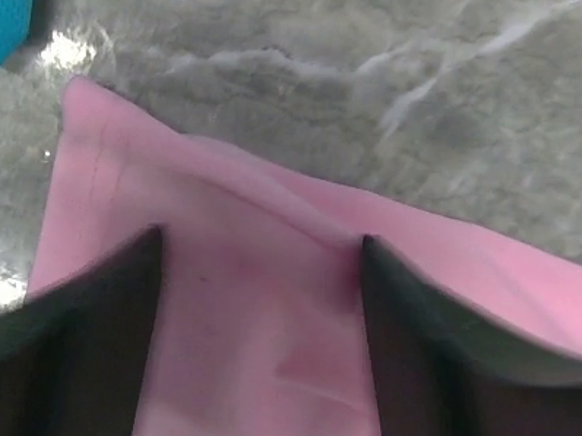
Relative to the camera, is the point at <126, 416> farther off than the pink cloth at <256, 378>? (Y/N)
N.

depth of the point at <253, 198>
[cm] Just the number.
15.5

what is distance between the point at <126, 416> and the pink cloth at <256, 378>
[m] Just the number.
0.055

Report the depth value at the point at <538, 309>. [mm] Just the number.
184

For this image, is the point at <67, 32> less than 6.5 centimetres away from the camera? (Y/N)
N.

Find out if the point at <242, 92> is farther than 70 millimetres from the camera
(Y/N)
Y.

